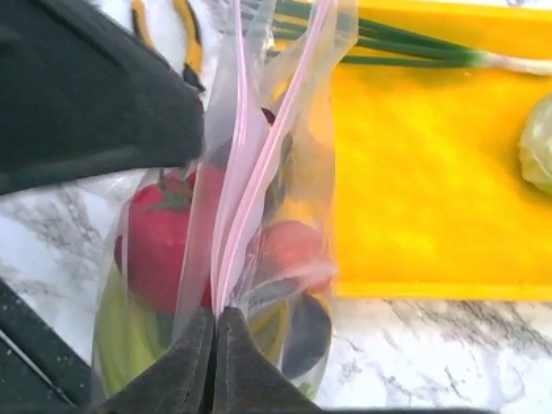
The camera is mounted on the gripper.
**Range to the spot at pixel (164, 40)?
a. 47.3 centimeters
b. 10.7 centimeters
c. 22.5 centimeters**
a

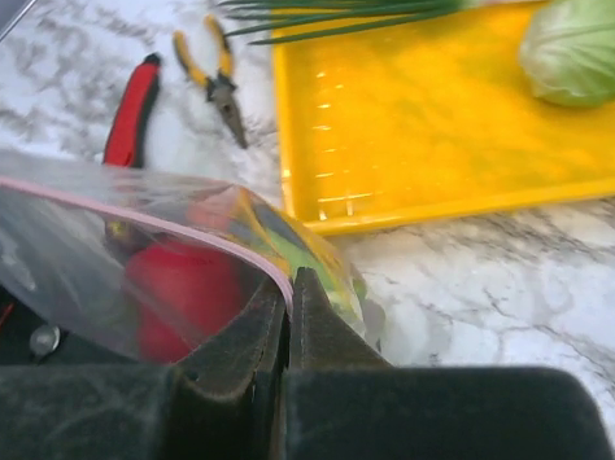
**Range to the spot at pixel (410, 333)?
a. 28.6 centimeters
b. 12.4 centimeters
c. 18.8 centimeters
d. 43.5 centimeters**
d

